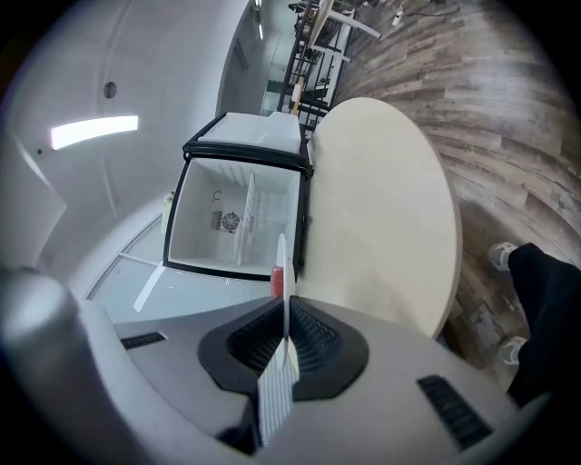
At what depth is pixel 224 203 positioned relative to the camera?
0.63m

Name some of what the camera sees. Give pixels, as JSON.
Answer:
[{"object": "plate", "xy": [288, 272]}]

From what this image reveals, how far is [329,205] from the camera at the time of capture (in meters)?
0.35

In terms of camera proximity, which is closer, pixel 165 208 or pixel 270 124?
pixel 165 208

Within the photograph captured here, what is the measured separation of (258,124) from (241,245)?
548 millimetres

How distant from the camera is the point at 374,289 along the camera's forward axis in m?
0.17

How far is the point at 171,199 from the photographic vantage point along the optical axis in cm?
41.1

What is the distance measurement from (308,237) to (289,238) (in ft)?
0.23

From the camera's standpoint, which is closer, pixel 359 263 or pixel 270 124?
pixel 359 263

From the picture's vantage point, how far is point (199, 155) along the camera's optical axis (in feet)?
1.37

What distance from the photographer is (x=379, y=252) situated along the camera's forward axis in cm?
17.0

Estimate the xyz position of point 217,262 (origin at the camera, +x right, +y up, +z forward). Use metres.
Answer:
(-0.291, -0.117, 0.511)

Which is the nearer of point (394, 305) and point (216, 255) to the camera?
point (394, 305)

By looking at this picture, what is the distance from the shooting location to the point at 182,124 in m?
1.83

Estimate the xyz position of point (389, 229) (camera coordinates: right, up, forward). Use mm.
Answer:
(132, 5, 157)

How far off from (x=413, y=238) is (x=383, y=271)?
0.194ft

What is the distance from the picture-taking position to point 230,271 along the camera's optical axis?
409 millimetres

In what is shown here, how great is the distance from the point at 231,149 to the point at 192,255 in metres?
0.44
